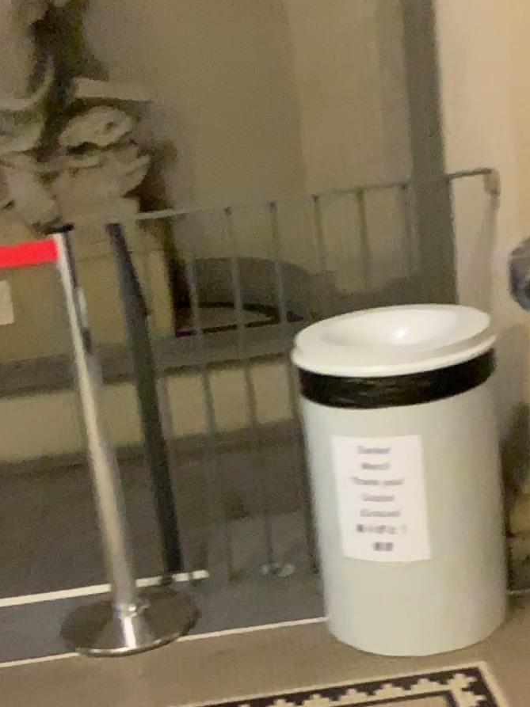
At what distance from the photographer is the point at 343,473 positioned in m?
2.75

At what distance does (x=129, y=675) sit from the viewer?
2.90 m

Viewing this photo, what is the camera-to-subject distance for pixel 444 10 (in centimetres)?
293

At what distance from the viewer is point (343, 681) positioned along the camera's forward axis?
274 centimetres

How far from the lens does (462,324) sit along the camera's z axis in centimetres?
275

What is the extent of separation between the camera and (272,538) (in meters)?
3.49

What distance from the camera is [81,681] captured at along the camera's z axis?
291 cm

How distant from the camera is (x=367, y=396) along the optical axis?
2.69 meters
